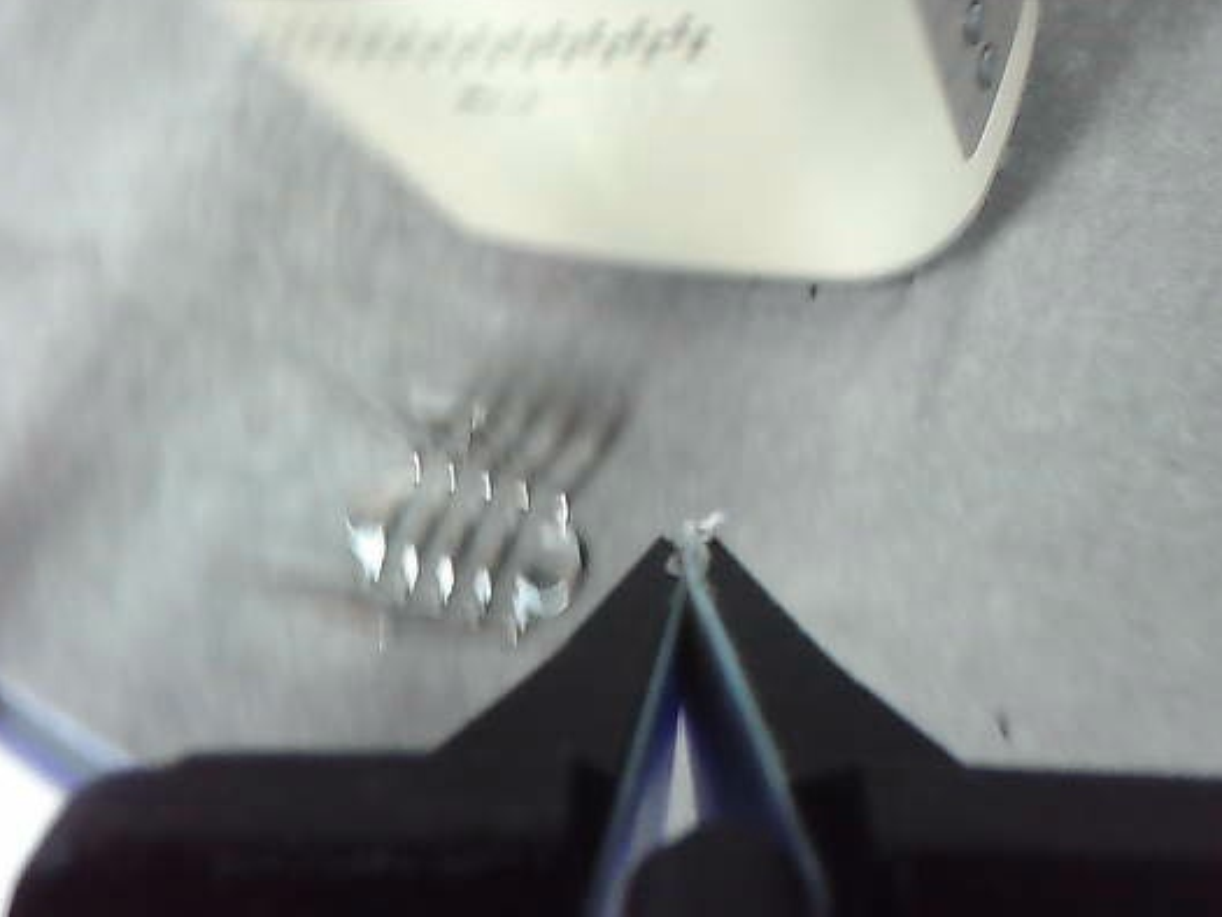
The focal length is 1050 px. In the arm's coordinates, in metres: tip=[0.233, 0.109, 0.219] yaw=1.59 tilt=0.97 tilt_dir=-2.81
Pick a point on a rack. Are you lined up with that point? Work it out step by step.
Rack: at (471, 522)
Spot straight below the gripper: (997, 796)
Offset right in the image ≈ -0.188 m
Offset up in the image ≈ 0.107 m
Image right, in the arm's axes = (cos(yaw), sin(yaw)) = (cos(1.59), sin(1.59)) = (-0.019, 1.000)
Image up, in the arm's axes = (-sin(yaw), cos(yaw)) = (-1.000, -0.019)
Move = offset right * image right + offset up * image up = -0.188 * (-0.019, 1.000) + 0.107 * (-1.000, -0.019) = (-0.103, -0.190) m
Target = tip + move = (0.233, 0.109) + (-0.103, -0.190) = (0.130, -0.081) m
Length of the move = sqrt((-0.103)^2 + (-0.190)^2) = 0.216 m
Lined up (within 0.02 m)? 0.216 >= 0.02, so no
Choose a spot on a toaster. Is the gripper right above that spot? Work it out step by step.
Toaster: at (713, 126)
Spot straight below the gripper: (997, 796)
Offset right in the image ≈ -0.037 m
Offset up in the image ≈ 0.163 m
Image right, in the arm's axes = (cos(yaw), sin(yaw)) = (cos(1.59), sin(1.59)) = (-0.019, 1.000)
Image up, in the arm's axes = (-sin(yaw), cos(yaw)) = (-1.000, -0.019)
Move = offset right * image right + offset up * image up = -0.037 * (-0.019, 1.000) + 0.163 * (-1.000, -0.019) = (-0.162, -0.040) m
Target = tip + move = (0.233, 0.109) + (-0.162, -0.040) = (0.071, 0.069) m
Length of the move = sqrt((-0.162)^2 + (-0.040)^2) = 0.167 m
Lined up (within 0.02 m)? 0.167 >= 0.02, so no
